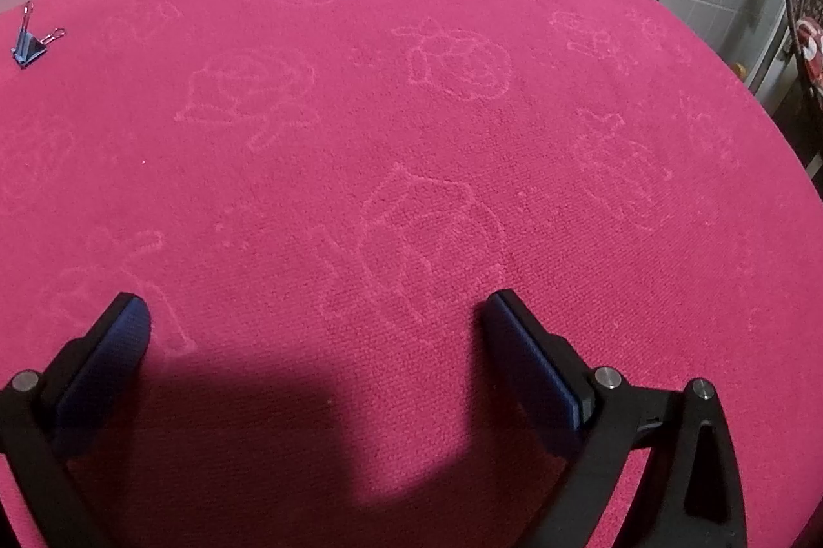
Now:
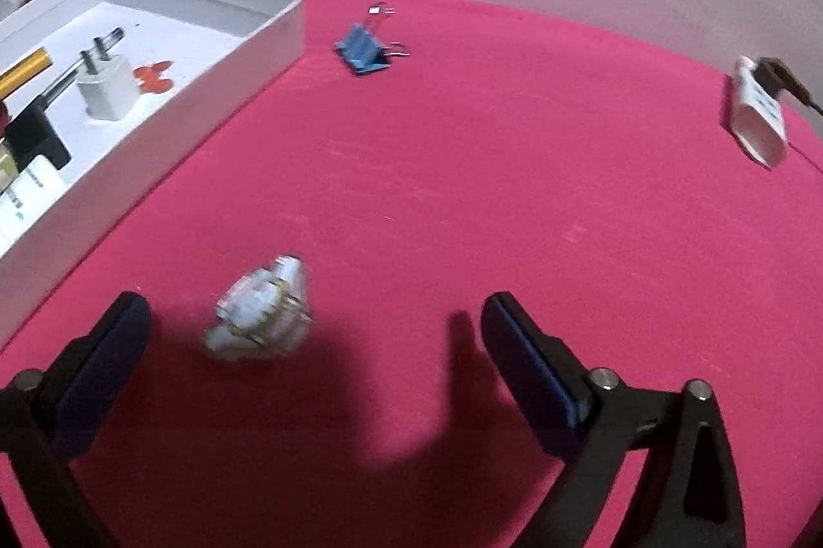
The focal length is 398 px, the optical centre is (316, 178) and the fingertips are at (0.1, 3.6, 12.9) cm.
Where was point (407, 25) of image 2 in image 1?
[68, 9]
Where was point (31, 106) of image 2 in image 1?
out of view
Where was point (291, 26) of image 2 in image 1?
out of view
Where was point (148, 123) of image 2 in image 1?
out of view
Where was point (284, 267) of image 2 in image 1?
out of view
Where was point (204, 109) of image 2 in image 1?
out of view
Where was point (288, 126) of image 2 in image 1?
out of view
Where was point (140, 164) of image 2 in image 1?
out of view
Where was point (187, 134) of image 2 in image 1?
out of view
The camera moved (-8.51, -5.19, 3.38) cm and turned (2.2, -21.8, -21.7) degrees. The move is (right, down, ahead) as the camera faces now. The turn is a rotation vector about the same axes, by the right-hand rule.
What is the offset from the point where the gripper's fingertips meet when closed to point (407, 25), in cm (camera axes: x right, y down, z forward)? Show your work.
Same point in image 1: (68, 9)
Lens distortion: too large to triangulate
Estimated depth: about 24.5 cm
Right of the camera: about 6.0 cm
Down from the camera: about -10.2 cm
Offset = (right, down, depth) - fingertips = (6.0, -10.2, 24.5) - (0.1, 3.6, 12.9) = (5.9, -13.8, 11.6) cm
Between the fingers? no
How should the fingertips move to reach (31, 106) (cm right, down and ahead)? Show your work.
Same point in image 1: out of view, so can't triangulate
Estimated depth: about 18.1 cm
Right of the camera: about -16.2 cm
Down from the camera: about -4.1 cm
Offset = (right, down, depth) - fingertips = (-16.2, -4.1, 18.1) - (0.1, 3.6, 12.9) = (-16.3, -7.7, 5.2) cm
Between the fingers? no
